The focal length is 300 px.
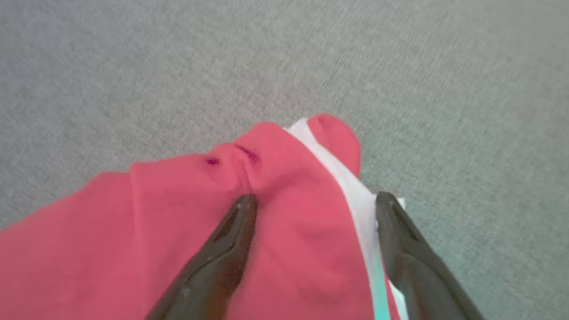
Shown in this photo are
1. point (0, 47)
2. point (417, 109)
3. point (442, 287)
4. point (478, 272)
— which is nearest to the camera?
point (442, 287)

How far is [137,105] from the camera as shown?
157 mm

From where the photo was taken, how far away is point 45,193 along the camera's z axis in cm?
15.1

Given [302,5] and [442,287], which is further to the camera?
[302,5]

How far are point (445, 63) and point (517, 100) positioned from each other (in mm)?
44

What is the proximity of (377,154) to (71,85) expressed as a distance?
6.36 inches

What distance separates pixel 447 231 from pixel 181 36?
16.9cm

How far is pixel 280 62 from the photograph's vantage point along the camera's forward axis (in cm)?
15.9

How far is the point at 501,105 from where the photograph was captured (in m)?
0.150

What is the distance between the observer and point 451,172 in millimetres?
140

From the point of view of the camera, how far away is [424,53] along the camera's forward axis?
0.523ft

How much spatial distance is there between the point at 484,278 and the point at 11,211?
0.232m

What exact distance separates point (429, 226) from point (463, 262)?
2.3cm

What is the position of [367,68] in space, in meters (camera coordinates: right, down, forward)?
(0.044, -0.049, 0.157)

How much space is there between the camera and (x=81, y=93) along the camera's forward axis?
162mm

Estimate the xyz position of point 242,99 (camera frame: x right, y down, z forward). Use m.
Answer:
(-0.021, -0.031, 0.155)

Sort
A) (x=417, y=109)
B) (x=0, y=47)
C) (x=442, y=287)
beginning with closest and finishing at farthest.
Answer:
(x=442, y=287) → (x=417, y=109) → (x=0, y=47)

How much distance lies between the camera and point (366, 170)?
5.56 inches

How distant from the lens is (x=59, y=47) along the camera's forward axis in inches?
6.68

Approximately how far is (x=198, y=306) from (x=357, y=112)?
0.380 feet

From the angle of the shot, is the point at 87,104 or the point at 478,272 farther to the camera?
the point at 87,104

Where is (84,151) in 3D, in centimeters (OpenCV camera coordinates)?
(-9.9, -0.4, 15.4)

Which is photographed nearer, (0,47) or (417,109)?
(417,109)
